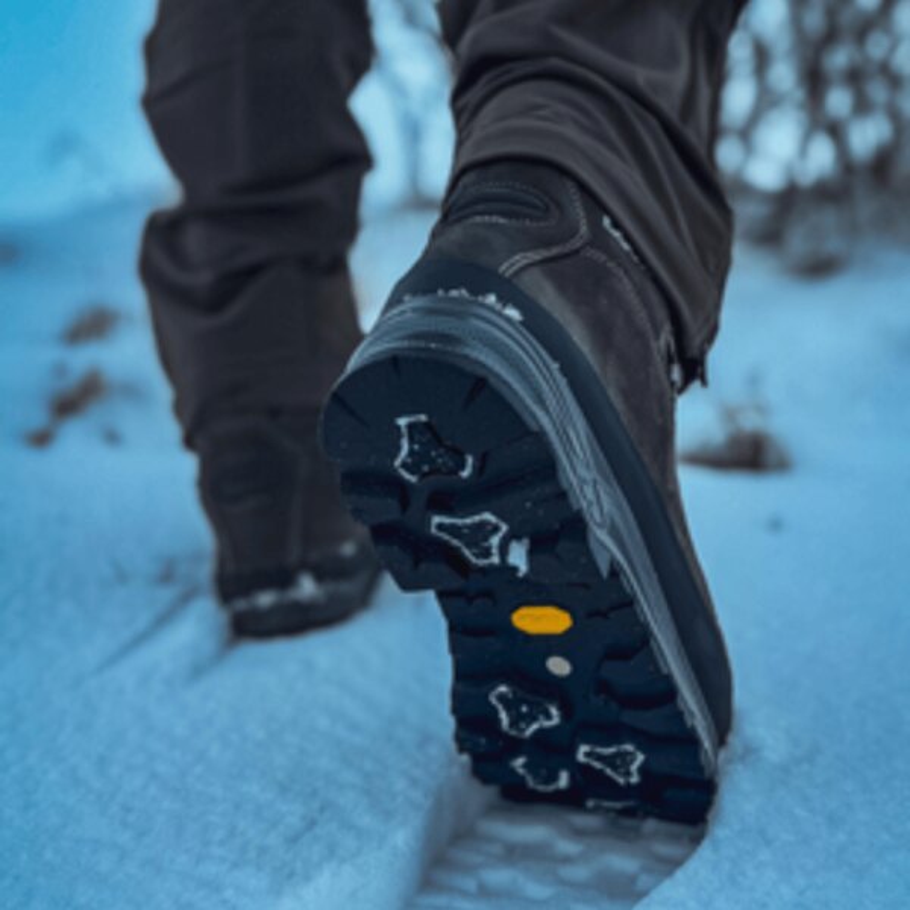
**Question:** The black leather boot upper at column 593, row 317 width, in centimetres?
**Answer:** 11.3

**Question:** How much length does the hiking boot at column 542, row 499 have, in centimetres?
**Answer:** 27.6

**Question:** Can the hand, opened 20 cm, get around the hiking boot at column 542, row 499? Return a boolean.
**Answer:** True

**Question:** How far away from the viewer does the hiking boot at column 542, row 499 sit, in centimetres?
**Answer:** 56.2

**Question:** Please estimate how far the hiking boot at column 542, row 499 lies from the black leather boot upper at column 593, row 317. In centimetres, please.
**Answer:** 9.5

